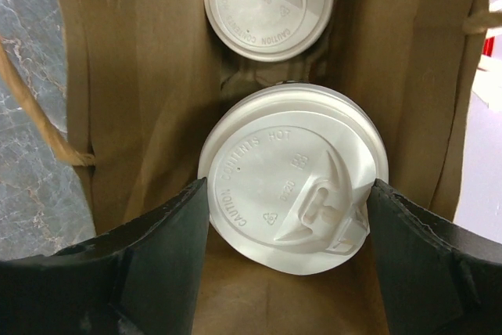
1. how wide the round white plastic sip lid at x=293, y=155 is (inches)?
2.9
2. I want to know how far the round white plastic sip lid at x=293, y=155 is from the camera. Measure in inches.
5.6
